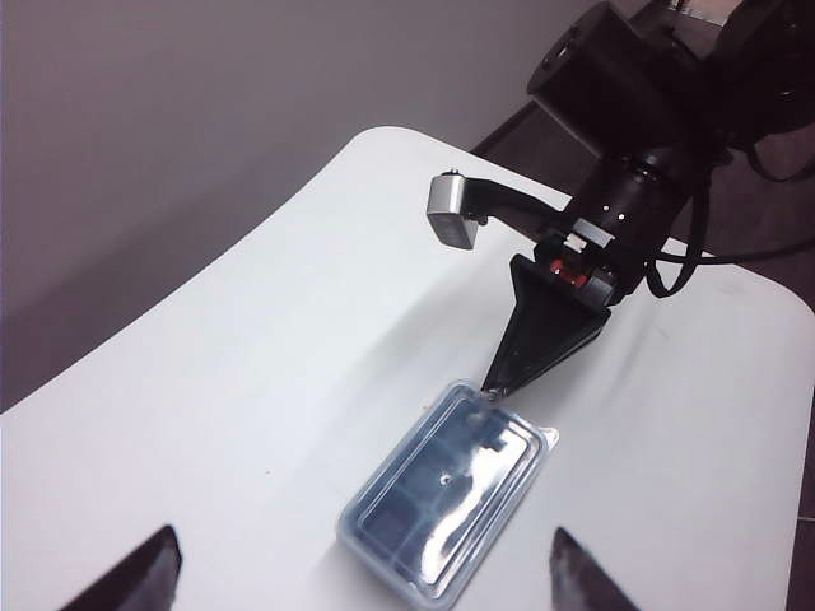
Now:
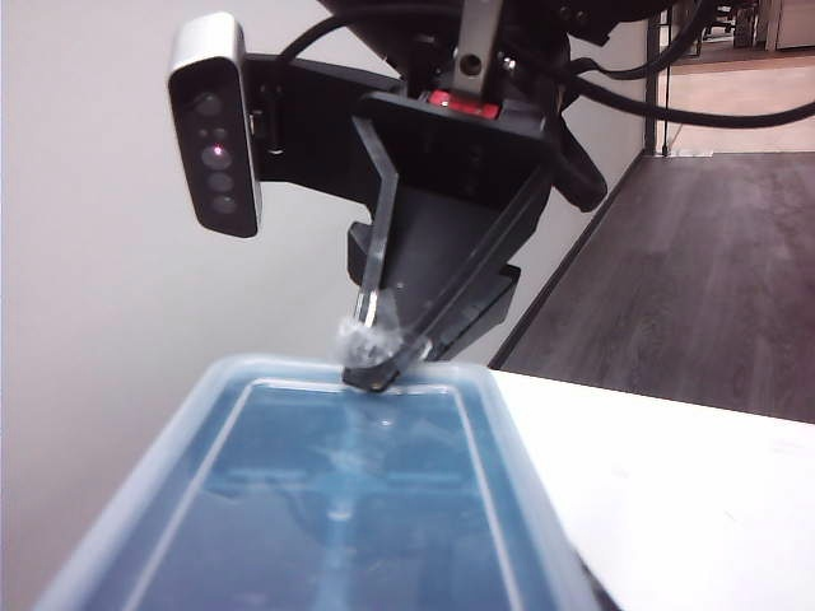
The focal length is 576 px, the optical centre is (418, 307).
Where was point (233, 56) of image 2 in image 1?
moved
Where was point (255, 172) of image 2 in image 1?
moved
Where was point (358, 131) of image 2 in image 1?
moved
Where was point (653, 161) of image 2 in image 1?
[667, 12]
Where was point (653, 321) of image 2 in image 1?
hidden
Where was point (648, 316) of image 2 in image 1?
hidden
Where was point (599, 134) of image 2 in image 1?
out of view
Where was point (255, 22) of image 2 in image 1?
out of view
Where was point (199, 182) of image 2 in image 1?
moved
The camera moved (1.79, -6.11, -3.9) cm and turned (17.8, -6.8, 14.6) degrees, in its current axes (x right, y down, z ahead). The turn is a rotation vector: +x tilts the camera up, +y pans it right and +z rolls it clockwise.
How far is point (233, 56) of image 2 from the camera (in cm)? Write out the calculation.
In image 1: it moved, so can't triangulate
Depth ≈ 17.0 cm
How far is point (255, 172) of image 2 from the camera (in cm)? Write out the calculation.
In image 1: it moved, so can't triangulate
Depth ≈ 19.9 cm
